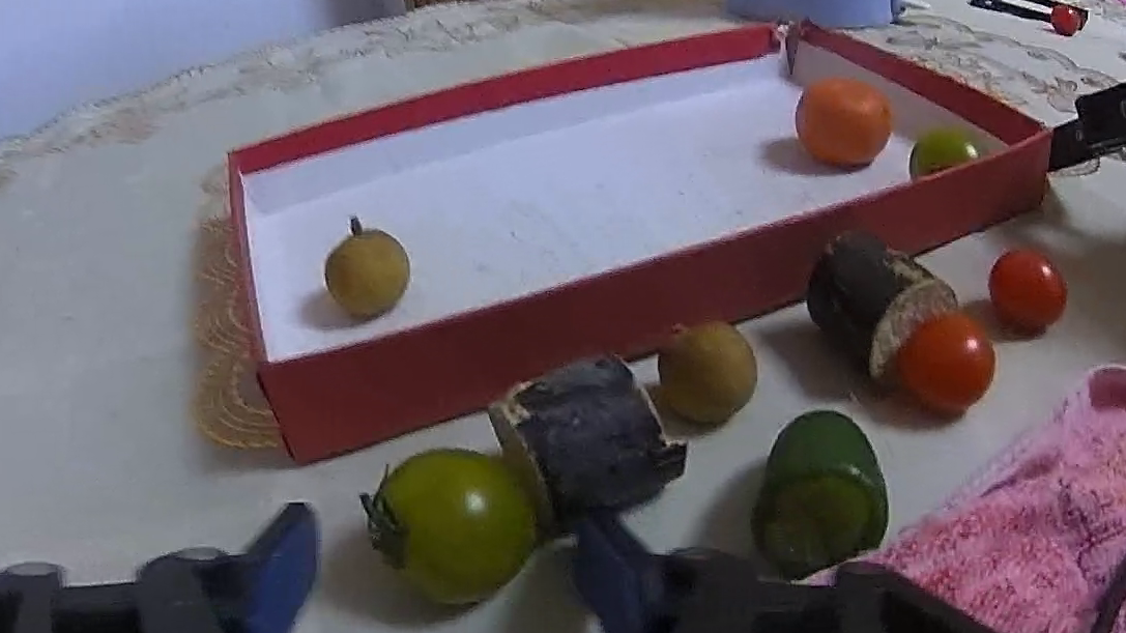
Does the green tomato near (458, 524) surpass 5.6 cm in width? no
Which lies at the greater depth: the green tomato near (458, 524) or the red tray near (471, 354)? red tray
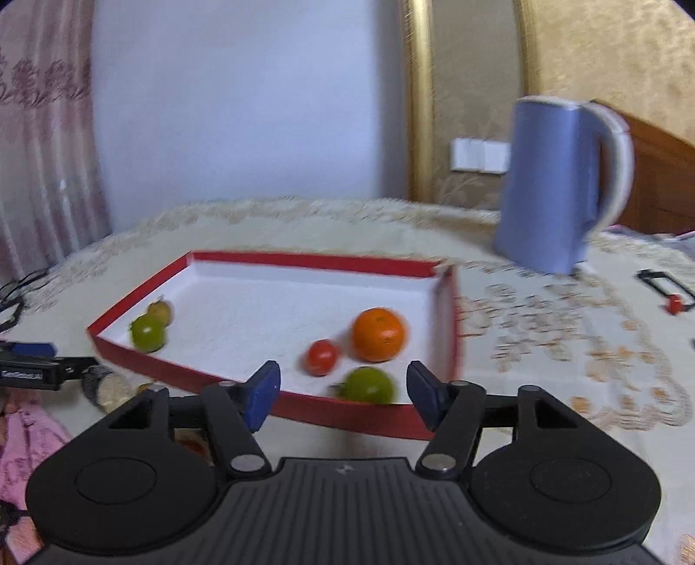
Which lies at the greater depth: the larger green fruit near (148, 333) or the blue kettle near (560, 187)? blue kettle
